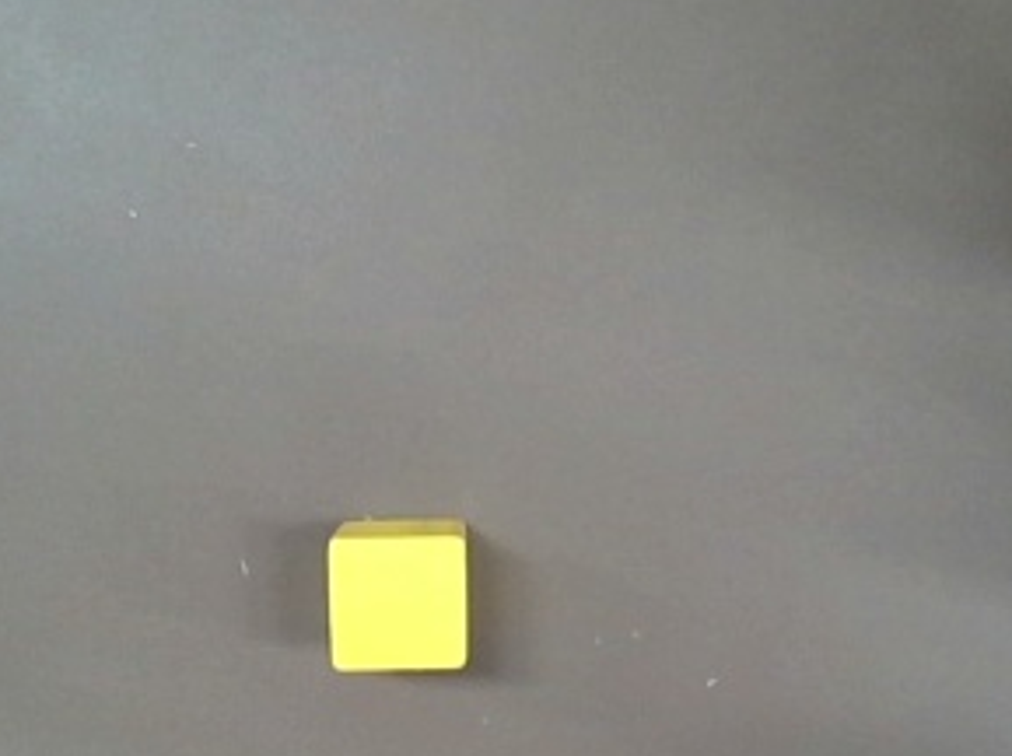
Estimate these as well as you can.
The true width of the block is 5 centimetres.
